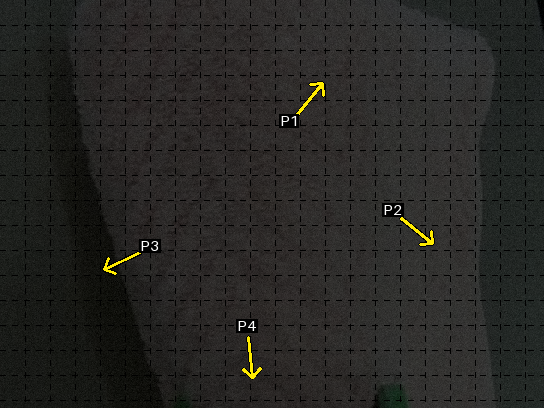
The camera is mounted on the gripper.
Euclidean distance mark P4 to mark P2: 91 mm.
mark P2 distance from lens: 185 mm.
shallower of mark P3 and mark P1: Mark P1.
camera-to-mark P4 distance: 120 mm.
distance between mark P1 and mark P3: 83 mm.
